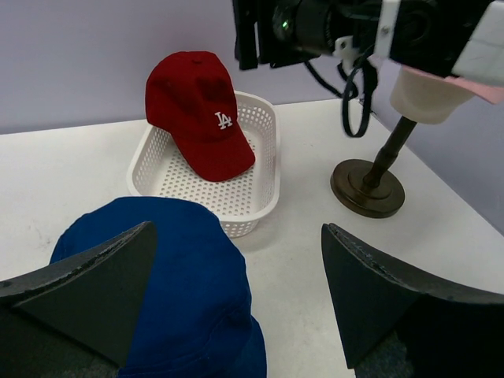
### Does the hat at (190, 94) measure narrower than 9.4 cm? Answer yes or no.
no

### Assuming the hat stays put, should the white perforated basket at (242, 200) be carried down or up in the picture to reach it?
up

